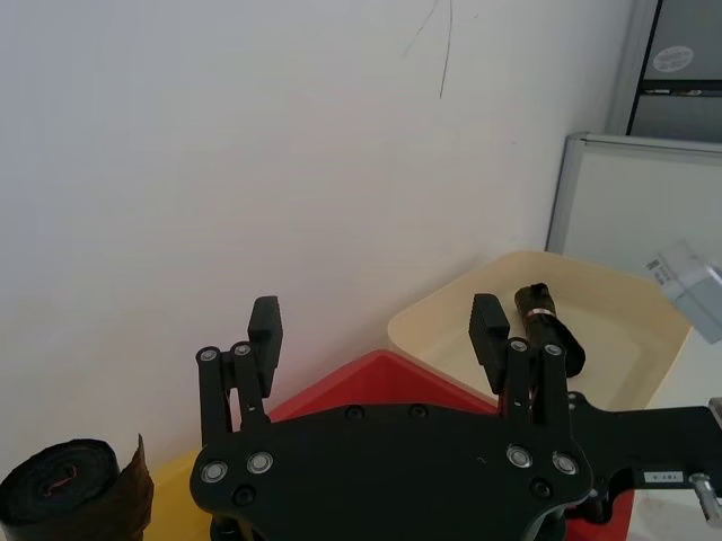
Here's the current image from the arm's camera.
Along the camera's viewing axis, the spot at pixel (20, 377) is 262 millimeters out.
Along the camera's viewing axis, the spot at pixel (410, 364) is 437 millimeters out.
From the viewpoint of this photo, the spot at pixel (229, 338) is 380 millimeters away.
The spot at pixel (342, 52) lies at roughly 378 millimeters from the camera.
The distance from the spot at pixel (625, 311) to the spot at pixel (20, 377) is 693 millimeters.
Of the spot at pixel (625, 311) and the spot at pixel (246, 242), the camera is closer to the spot at pixel (246, 242).
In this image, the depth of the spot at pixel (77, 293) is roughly 275 millimeters.
